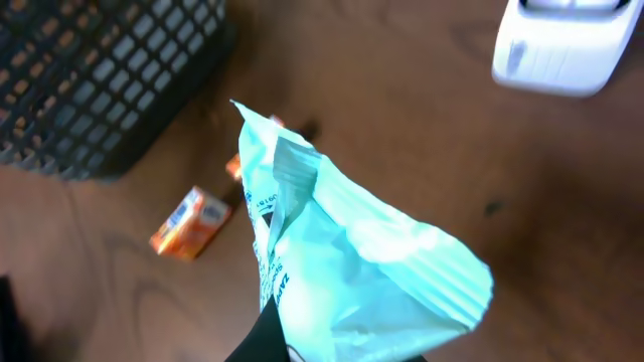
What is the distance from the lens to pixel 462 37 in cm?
35.9

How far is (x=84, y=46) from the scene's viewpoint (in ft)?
1.198

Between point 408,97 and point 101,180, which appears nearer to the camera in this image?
point 408,97

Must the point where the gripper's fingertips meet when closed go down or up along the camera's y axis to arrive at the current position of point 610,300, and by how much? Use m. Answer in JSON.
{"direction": "down", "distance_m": 0.049}

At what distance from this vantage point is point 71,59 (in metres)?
0.363

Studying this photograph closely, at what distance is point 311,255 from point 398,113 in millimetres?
304

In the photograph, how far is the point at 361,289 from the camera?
67 millimetres

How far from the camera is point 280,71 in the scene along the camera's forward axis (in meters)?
0.451

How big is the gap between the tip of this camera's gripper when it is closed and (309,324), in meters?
0.031

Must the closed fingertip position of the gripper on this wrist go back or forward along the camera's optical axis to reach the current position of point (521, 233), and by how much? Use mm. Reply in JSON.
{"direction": "forward", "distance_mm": 167}

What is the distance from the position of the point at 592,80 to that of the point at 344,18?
0.295 metres

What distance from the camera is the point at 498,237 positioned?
267 millimetres

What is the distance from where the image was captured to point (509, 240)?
0.263 m

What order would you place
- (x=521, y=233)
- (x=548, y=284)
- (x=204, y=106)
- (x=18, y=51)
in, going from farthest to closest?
(x=204, y=106) > (x=18, y=51) > (x=521, y=233) > (x=548, y=284)

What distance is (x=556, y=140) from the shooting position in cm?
28.0

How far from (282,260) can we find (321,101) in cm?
34.3

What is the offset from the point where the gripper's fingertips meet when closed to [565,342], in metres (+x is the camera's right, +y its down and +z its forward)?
(0.172, 0.079, 0.130)

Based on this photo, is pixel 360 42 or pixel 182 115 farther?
pixel 182 115

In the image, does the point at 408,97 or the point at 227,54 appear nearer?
the point at 408,97

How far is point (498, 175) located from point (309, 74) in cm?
25.8

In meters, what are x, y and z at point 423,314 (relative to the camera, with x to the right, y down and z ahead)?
(0.020, 0.026, 0.064)

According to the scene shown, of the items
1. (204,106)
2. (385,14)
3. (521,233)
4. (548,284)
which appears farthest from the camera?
(204,106)

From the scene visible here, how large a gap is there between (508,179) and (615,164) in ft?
0.248

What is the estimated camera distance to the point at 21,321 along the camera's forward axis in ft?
1.467

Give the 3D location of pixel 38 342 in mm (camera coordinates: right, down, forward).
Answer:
(-362, 211, 419)

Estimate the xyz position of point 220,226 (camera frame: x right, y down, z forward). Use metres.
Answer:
(-0.115, 0.055, 0.381)

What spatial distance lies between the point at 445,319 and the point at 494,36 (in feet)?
1.217
